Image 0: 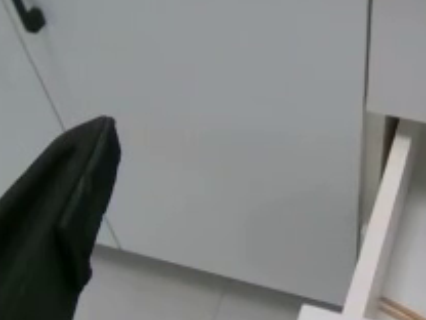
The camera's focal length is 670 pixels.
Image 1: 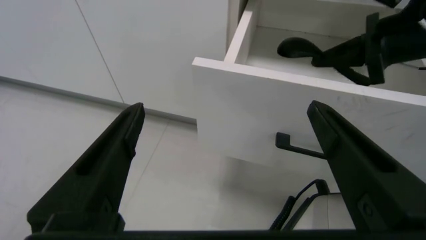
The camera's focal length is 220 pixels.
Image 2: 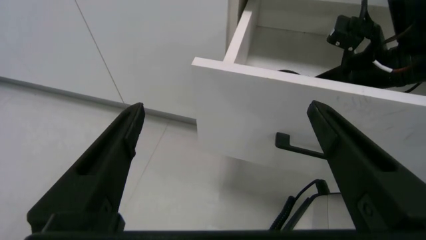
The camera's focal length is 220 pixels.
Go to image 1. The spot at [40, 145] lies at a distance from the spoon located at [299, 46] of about 92.7 centimetres.
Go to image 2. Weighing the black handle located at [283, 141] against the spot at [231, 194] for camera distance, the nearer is the black handle located at [283, 141].
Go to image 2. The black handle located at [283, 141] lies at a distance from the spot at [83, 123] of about 82.0 centimetres.
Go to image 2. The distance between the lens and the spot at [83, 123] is 86.8 centimetres.
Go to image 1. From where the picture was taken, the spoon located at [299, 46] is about 46.0 centimetres away.
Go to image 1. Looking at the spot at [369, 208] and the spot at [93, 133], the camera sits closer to the spot at [369, 208].
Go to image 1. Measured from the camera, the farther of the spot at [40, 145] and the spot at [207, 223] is the spot at [40, 145].
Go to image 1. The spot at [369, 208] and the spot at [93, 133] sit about 91.2 centimetres from each other.
